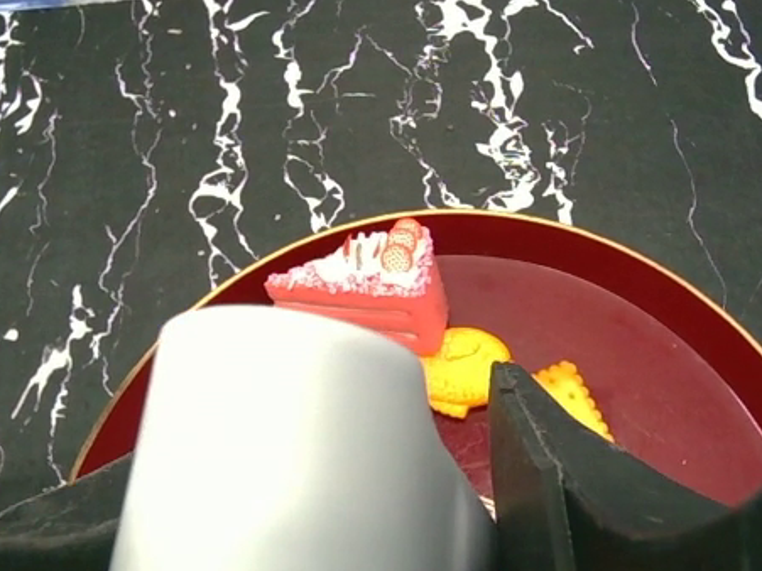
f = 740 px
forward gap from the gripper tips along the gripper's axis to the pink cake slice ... 10.3 centimeters
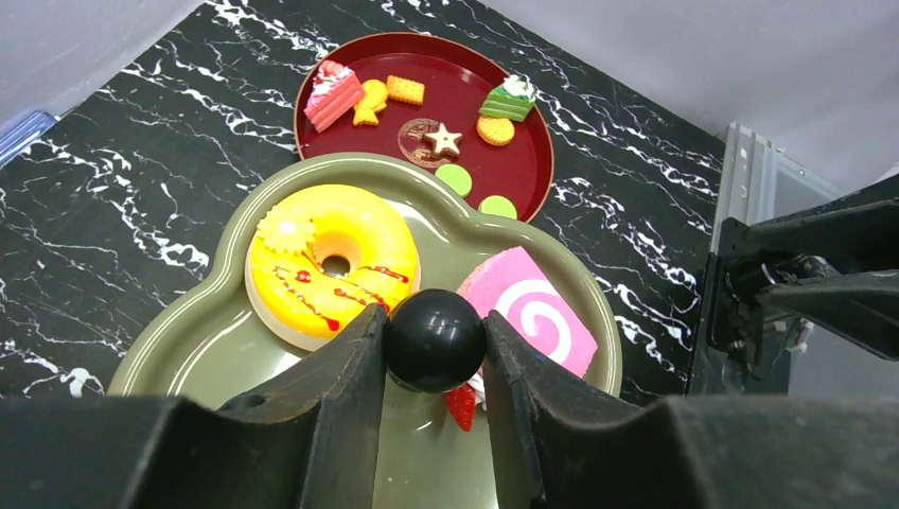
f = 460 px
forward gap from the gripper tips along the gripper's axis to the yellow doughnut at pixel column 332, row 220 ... 4.0 centimeters
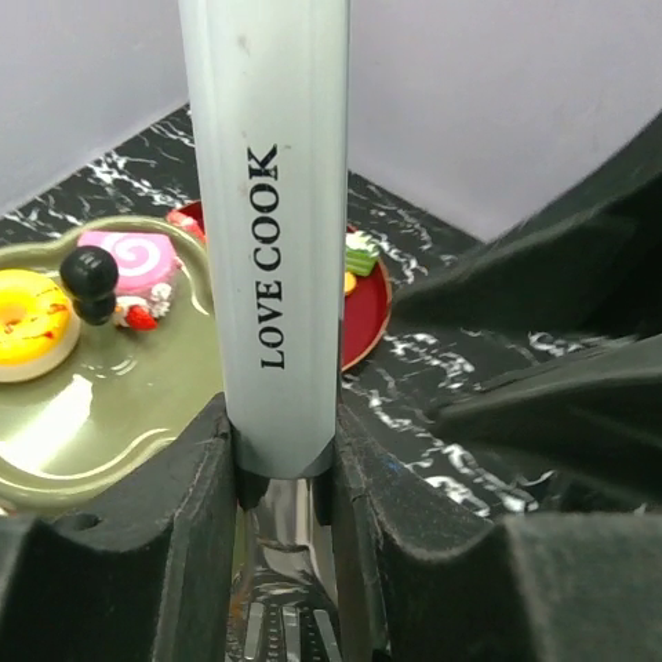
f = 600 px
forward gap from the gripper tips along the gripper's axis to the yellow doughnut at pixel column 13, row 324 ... 12.6 centimeters
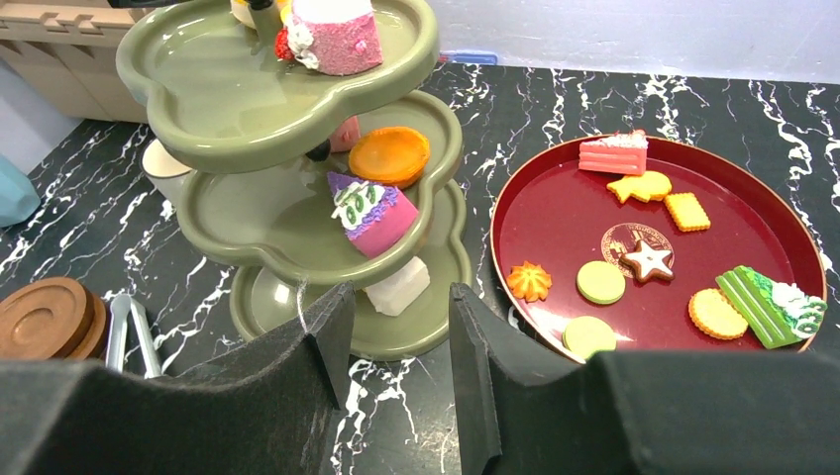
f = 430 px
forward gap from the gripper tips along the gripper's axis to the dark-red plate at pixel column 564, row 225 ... 23.0 centimeters
